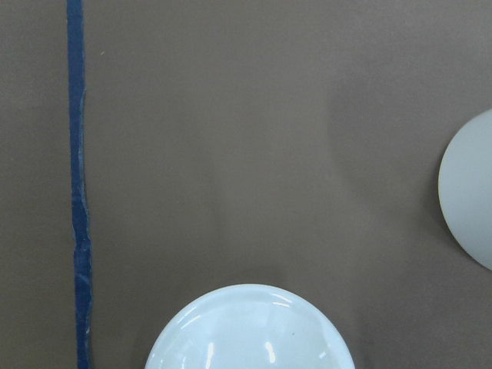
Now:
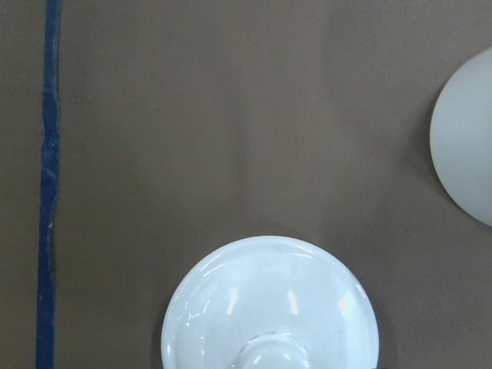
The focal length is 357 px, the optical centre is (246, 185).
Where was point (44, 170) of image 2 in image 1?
[77, 276]
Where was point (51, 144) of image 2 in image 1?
[83, 250]
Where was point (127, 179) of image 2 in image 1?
[159, 275]
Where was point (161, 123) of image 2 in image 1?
[187, 217]
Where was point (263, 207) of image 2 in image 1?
[293, 287]
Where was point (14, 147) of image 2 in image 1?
[47, 257]
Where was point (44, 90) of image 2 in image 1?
[73, 198]
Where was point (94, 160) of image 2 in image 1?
[126, 260]
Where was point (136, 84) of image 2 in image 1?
[160, 183]
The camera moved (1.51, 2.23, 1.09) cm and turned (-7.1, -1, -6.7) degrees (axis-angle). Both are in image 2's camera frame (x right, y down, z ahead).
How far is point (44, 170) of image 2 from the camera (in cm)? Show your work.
Match in image 1: (77, 276)
Lens distortion: small
With the camera's turn undone = (77, 276) rotated by (7.1, 1, 6.7) degrees = (81, 210)
Shift in y = 210 - 170 = 40 px
Pixels from centre = 210 - 185 = 25 px
Depth = (focal length * move down - pixels from centre * move ahead) / shift = (357 * 2.23 - 25 * 1.09) / 40 = (796.11 - 27.25) / 40 = 768.86 / 40 = 19.2 cm
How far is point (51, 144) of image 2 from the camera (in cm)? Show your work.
Match in image 1: (83, 250)
Lens distortion: small
With the camera's turn undone = (83, 250) rotated by (7.1, 1, 6.7) degrees = (88, 186)
Shift in y = 186 - 144 = 42 px
Pixels from centre = 186 - 185 = 1 px
Depth = (focal length * move down - pixels from centre * move ahead) / shift = (357 * 2.23 - 1 * 1.09) / 42 = (796.11 - 1.09) / 42 = 795.02 / 42 = 18.9 cm
